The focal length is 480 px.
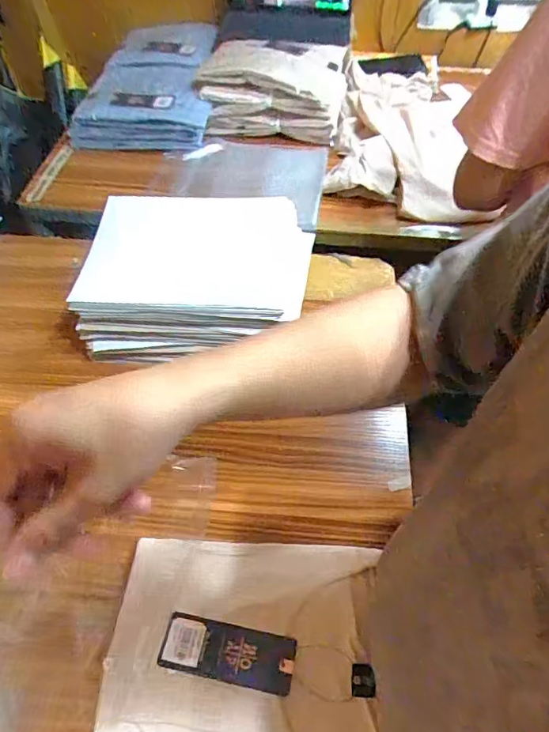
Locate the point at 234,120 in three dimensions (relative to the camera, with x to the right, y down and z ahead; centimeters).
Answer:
(-7.8, -47.7, 92.8)

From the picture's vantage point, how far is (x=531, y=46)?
47.2 cm

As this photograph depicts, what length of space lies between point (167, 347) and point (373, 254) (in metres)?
0.434

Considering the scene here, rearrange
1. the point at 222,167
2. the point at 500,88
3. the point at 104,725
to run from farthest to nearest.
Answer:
the point at 222,167 > the point at 500,88 > the point at 104,725

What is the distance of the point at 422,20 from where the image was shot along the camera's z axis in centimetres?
113.4

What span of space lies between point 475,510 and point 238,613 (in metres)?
0.277

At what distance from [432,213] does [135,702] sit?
79.4 cm

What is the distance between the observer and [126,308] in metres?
0.567

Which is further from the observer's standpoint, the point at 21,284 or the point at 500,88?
the point at 21,284

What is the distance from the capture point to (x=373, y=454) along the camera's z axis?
576mm

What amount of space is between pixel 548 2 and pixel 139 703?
741 millimetres

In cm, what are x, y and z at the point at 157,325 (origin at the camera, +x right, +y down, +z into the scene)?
(-14.2, -5.0, 58.2)

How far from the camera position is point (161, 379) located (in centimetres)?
28.6

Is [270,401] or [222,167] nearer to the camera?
[270,401]

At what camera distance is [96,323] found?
58.4cm

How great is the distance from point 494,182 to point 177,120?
1.909 feet

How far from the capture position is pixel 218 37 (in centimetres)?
106.9

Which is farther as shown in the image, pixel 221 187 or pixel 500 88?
pixel 221 187

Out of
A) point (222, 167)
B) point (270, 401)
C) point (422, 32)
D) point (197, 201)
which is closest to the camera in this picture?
point (270, 401)

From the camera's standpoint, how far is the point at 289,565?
0.476 m

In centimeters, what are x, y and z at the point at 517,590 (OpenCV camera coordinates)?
(11.8, 10.9, 23.2)

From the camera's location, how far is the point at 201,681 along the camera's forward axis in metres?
0.417

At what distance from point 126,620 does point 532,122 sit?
0.642 metres
